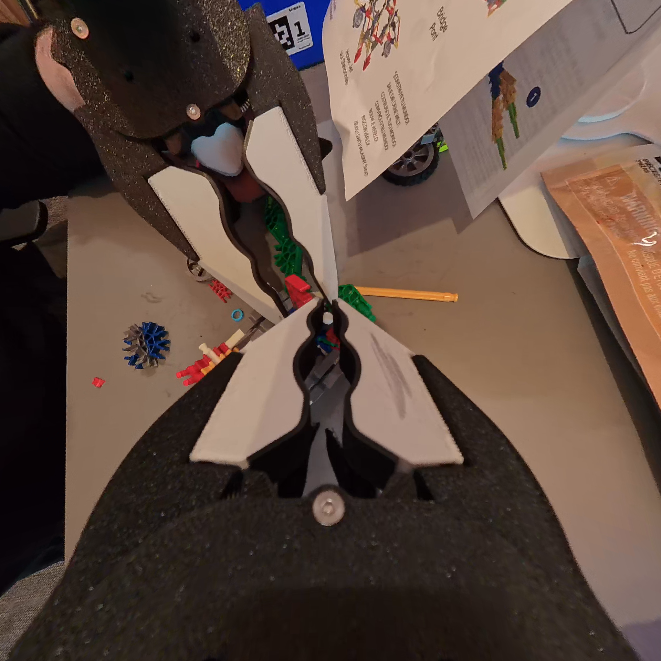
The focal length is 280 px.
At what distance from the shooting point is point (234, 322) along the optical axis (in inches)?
8.61

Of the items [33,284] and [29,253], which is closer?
[33,284]

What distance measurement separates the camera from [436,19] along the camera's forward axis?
0.094 m

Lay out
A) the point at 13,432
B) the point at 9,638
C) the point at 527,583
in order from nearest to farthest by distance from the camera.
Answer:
the point at 527,583
the point at 13,432
the point at 9,638

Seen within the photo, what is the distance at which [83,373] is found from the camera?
23.4cm

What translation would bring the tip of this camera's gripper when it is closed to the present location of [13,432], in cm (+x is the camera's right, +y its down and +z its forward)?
(-25.5, 9.7, 7.1)

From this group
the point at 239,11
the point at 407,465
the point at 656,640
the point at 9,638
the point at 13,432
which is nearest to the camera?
the point at 407,465

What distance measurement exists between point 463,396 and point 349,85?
14.8cm

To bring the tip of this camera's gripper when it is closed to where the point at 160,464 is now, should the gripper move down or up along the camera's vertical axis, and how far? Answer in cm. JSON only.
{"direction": "down", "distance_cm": 4.5}

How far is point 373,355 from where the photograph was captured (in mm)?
96

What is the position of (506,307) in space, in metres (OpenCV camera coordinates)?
(0.116, -0.015, 0.183)

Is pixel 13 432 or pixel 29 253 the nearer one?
pixel 13 432

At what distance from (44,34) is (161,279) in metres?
0.146

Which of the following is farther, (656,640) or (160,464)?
(656,640)

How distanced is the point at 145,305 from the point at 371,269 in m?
0.193

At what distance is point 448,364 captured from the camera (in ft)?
0.599

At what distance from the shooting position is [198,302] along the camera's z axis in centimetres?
22.8

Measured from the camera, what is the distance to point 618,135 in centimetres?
19.0

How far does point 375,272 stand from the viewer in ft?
0.674

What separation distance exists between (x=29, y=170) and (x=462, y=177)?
0.344m

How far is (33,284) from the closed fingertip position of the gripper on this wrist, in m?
0.376

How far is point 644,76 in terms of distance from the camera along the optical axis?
18.8 centimetres

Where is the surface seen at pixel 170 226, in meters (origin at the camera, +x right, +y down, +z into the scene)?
(-0.078, -0.051, 0.135)

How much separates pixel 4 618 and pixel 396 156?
68.54 inches

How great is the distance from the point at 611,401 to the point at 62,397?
0.423m

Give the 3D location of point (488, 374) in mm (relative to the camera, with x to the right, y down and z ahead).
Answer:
(101, 28, 177)

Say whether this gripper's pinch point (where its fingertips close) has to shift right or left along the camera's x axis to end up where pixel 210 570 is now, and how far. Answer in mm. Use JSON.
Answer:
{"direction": "left", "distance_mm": 19}
